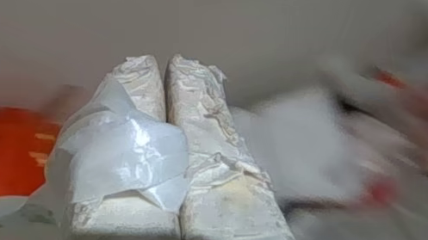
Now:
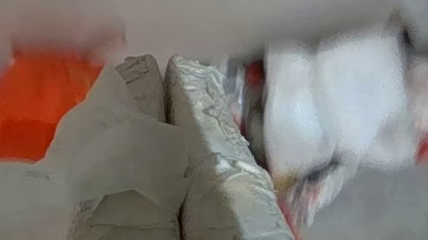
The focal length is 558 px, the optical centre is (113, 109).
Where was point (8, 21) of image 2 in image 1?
out of view
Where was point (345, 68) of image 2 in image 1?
[288, 119]
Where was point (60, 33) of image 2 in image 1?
[20, 97]
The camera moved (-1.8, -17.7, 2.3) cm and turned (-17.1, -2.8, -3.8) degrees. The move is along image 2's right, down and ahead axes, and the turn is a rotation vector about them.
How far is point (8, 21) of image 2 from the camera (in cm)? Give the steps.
Same point in image 1: out of view, so can't triangulate
Depth by eye ~ 77.9 cm
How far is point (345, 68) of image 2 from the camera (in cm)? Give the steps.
Same point in image 1: (288, 119)
Lens distortion: small
With the camera's turn undone = (288, 119) rotated by (17.1, 2.8, 3.8) degrees = (330, -40)
Shift in y = -40 - 68 = -108 px
Pixels from centre = -40 - 109 = -149 px
Depth = (focal length * move down - pixels from centre * move ahead) / shift = (558 * (-17.7) - (-149) * 2.3) / (-108) = (-9876.6 - (-342.7)) / (-108) = -9533.9 / (-108) = 88.3 cm
